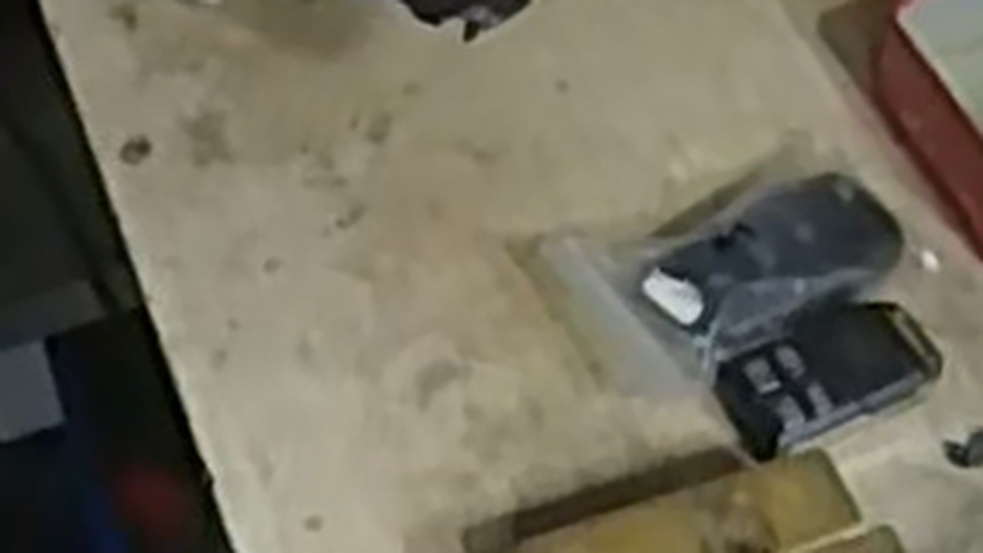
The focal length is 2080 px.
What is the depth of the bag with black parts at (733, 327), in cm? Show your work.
Endpoints: (574, 341), (904, 229)
Actual size: about 9.0 cm
Apparent size = sqrt((904 - 574)^2 + (341 - 229)^2) = 348 px
Distance from the camera = focal length * actual size / apparent size = 2080 * 9.0 / 348 = 53.8 cm
